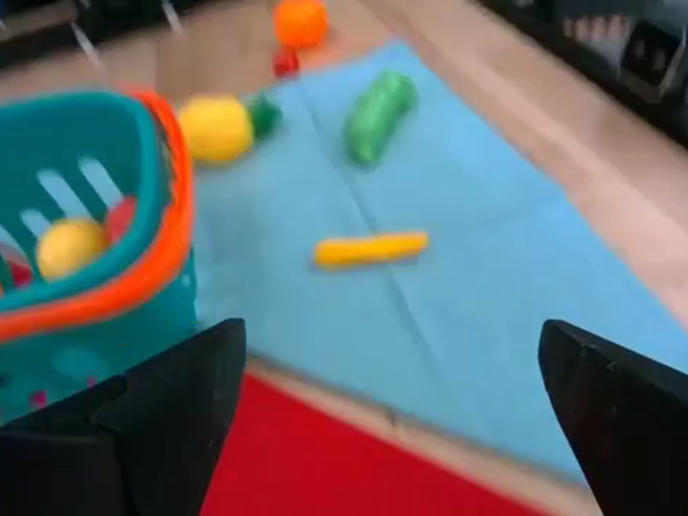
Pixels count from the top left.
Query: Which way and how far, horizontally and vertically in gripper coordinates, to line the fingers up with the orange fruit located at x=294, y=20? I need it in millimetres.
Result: 68 mm to the left; 123 mm up
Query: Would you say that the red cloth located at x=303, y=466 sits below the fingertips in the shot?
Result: yes
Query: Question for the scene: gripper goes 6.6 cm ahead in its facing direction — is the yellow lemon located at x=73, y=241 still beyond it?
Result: yes
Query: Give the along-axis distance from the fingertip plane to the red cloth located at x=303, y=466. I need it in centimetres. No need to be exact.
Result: roughly 6 cm
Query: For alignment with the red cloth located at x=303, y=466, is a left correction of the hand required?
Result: yes
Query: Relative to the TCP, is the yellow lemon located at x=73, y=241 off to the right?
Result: no
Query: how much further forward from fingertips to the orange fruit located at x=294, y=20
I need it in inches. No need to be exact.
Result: roughly 16 in
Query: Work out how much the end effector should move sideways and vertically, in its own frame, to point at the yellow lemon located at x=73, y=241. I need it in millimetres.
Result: 177 mm to the left; 26 mm down
